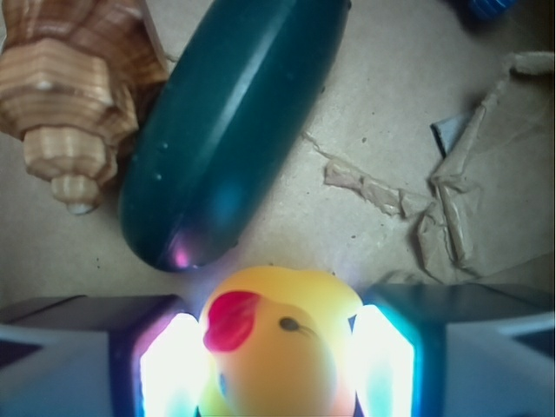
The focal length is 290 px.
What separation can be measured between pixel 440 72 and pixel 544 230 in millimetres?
50

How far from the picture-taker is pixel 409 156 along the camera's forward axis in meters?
0.070

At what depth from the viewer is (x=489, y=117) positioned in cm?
6.9

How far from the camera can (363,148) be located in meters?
0.070

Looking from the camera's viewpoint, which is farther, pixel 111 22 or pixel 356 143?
pixel 356 143

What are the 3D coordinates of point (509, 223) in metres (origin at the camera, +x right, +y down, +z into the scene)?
(0.062, 0.003, 0.068)

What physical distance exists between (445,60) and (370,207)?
0.046 m

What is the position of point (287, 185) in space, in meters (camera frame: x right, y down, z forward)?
(0.005, -0.006, 0.067)

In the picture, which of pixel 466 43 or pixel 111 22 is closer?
pixel 111 22

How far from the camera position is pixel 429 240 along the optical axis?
2.65 inches

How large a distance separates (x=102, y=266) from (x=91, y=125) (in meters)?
0.033

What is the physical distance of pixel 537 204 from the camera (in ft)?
0.224

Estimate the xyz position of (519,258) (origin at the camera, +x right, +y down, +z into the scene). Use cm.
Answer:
(6.5, 1.2, 6.7)

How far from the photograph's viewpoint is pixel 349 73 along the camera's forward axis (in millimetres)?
71

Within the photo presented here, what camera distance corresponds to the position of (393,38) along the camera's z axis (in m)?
0.073

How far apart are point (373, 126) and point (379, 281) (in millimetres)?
38

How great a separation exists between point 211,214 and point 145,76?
0.028 meters

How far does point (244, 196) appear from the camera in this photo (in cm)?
5.1

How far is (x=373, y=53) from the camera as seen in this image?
0.236 feet

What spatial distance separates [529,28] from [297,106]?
3.43 inches

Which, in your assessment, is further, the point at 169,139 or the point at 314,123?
the point at 314,123
